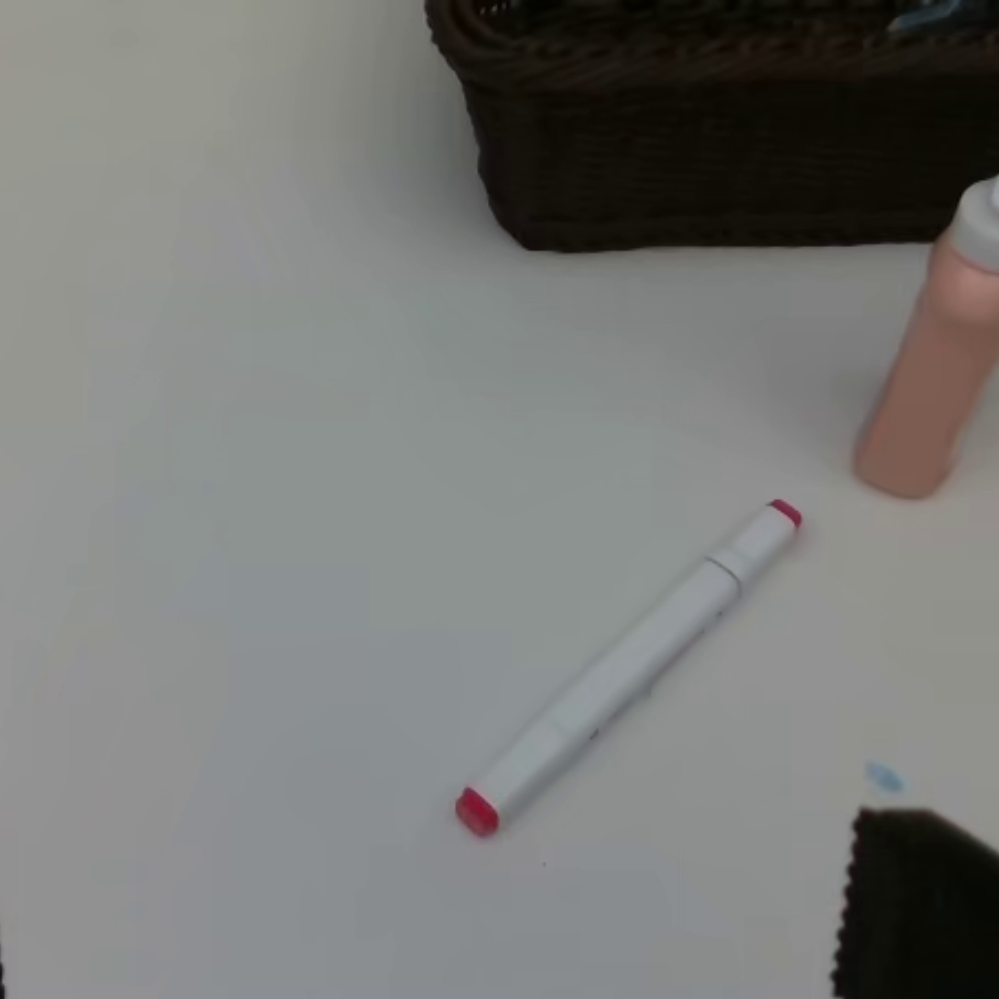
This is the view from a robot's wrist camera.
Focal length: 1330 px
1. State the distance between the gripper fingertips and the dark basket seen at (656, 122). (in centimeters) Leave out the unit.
37.2
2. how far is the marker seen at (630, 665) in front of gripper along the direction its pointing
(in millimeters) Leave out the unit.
236
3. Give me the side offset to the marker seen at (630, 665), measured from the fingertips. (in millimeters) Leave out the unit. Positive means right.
+69
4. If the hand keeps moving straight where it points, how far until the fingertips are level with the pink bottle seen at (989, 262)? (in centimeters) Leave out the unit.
25.3
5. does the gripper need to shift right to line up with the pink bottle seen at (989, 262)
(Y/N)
Y
